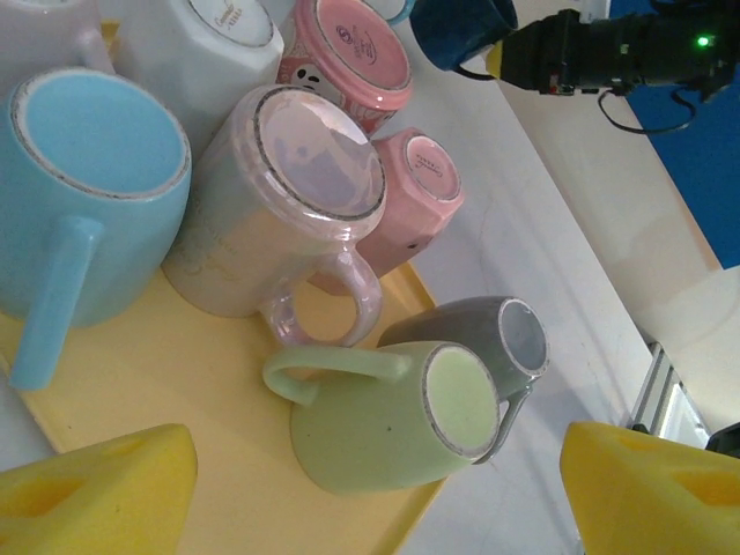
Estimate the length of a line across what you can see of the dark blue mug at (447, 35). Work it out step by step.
Real size ≈ 9.6 cm
Edges: (414, 35), (507, 35)
Size in pixels = 507 − 414 = 93 px
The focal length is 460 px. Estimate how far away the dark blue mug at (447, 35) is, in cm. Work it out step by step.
Depth = focal length × real size ÷ size in pixels = 460 × 9.6 ÷ 93 = 47.5 cm
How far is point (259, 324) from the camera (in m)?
0.29
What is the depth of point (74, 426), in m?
0.21
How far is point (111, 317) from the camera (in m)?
0.23
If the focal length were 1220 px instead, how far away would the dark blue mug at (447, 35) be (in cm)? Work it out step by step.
Depth = focal length × real size ÷ size in pixels = 1220 × 9.6 ÷ 93 = 125.9 cm
